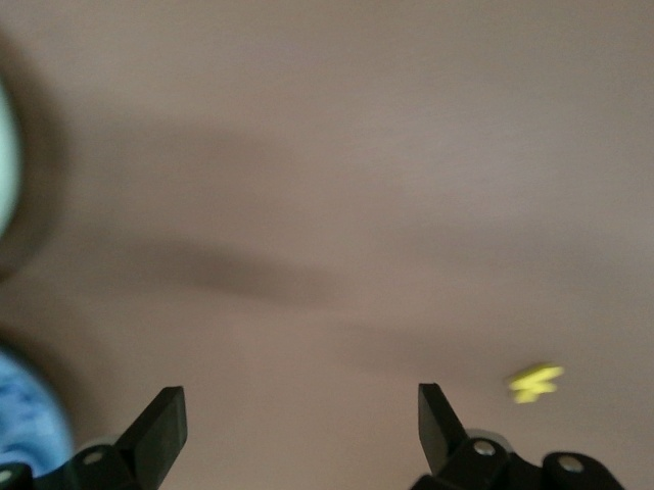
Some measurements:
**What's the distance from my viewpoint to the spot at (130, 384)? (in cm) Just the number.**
29.4

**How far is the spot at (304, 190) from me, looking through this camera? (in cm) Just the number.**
26.5

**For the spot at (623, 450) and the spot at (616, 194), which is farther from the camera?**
spot at (623, 450)

